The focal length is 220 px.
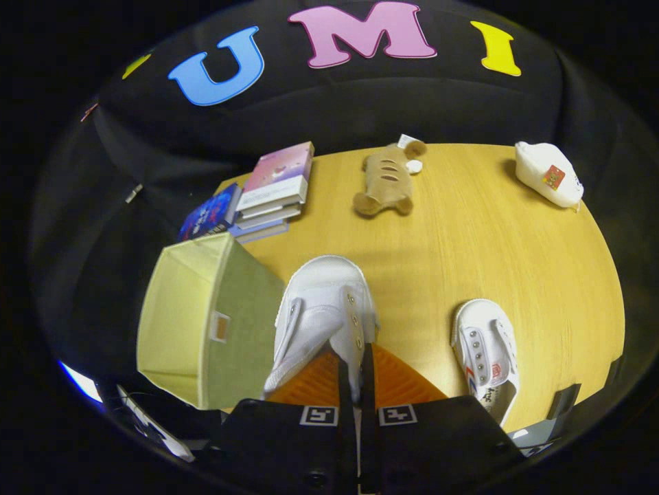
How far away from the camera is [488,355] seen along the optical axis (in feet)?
0.635

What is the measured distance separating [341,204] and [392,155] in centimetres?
17.6

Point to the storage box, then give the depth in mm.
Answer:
(205, 323), 210 mm

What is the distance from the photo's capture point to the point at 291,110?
1.821 feet

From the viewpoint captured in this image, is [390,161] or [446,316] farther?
[390,161]

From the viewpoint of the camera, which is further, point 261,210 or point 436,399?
point 261,210

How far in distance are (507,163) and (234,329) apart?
28.30 inches

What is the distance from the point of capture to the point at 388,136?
0.612 m

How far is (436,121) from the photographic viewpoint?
0.524 meters

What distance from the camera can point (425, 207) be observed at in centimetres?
42.1

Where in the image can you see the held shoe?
(325,309)

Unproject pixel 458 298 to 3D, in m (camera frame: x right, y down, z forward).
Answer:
(0.198, 0.091, 0.300)

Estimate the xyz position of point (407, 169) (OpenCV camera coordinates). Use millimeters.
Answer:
(168, -202, 453)

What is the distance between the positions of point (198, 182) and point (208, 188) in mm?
62

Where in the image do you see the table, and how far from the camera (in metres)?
[497, 240], 0.327 metres

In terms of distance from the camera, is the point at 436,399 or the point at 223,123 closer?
the point at 436,399

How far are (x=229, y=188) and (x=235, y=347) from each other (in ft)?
1.708

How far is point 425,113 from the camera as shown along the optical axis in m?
0.509

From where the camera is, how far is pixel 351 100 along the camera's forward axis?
51.4cm

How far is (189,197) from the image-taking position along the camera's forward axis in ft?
3.042
